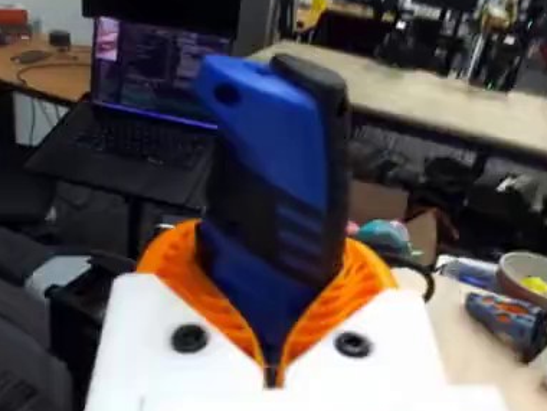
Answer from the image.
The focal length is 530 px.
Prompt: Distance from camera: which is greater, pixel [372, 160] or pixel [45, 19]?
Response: Pixel [372, 160].

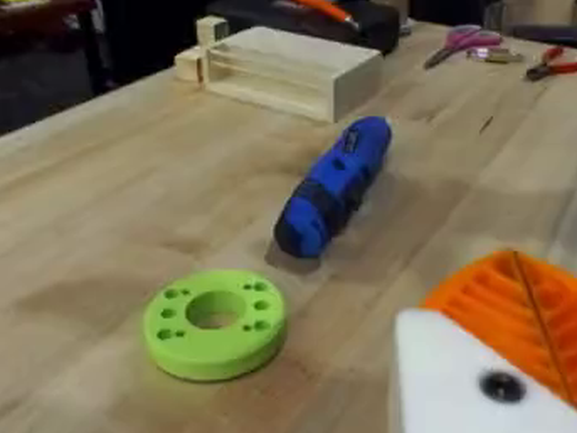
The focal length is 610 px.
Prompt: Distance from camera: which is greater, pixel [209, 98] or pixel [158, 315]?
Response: Pixel [209, 98].

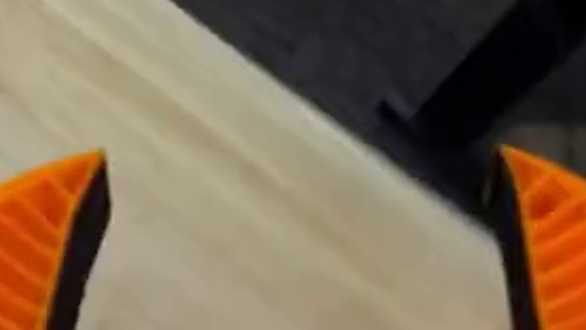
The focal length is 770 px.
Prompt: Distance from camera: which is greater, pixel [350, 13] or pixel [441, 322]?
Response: Pixel [350, 13].

